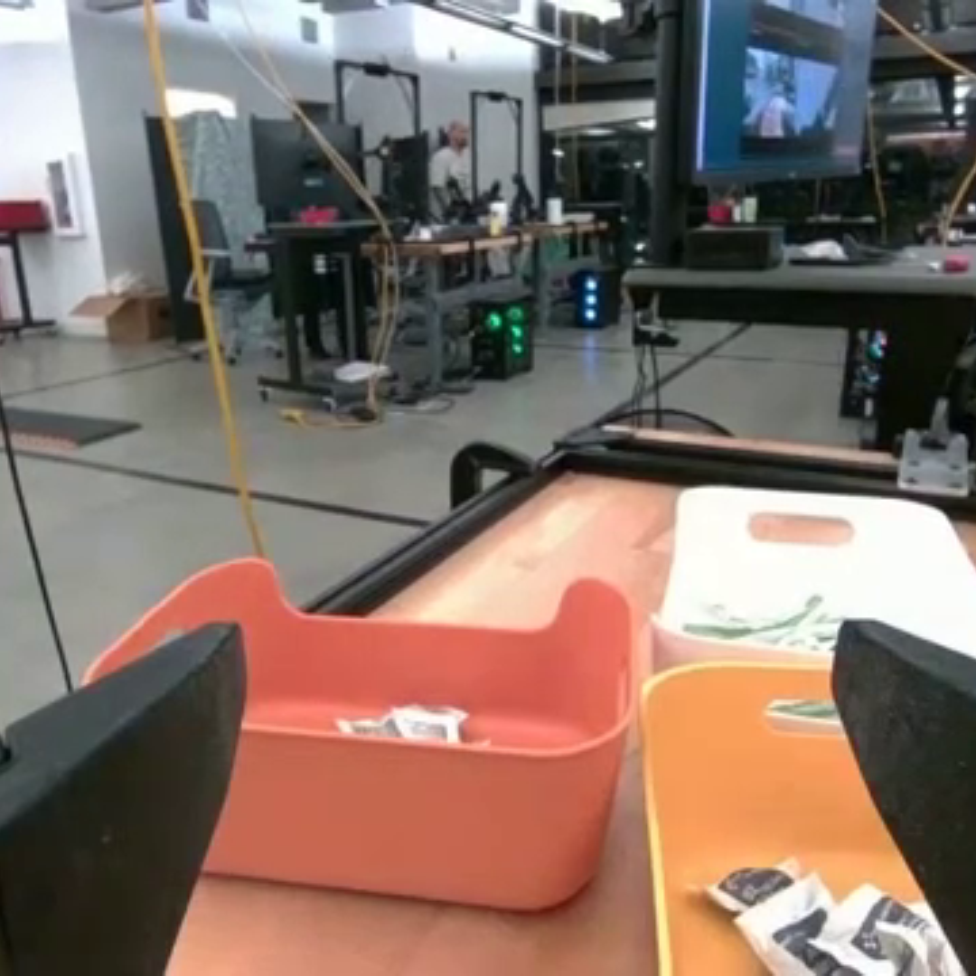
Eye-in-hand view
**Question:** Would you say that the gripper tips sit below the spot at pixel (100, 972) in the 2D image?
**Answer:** No.

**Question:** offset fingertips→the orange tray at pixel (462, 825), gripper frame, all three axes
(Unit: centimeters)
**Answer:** Estimate: 0.8 centimeters left, 15.0 centimeters down and 14.3 centimeters forward.

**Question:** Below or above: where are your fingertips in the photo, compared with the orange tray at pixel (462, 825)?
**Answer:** In the photo, the fingertips are above the orange tray at pixel (462, 825).

